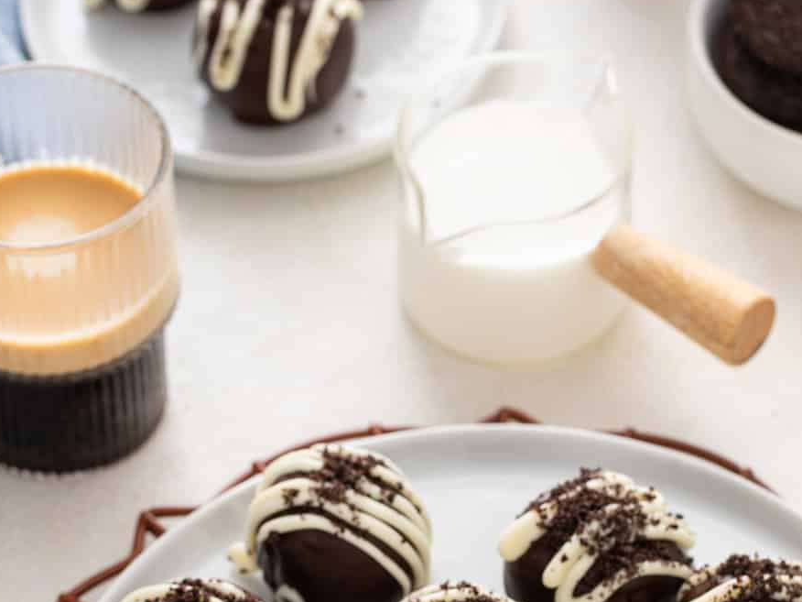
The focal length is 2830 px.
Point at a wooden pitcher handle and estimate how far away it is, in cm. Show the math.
Position in the image: (687, 291)
Edges: (598, 242), (766, 336)
Size in the image = √((766 - 598)² + (336 - 242)²) = 193 px
Real size ≈ 5.0 cm
Distance from the camera = focal length × real size / size in the image = 2830 × 5.0 / 193 = 73.3 cm
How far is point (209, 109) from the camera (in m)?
0.82
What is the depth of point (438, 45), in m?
0.84
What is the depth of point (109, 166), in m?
0.75
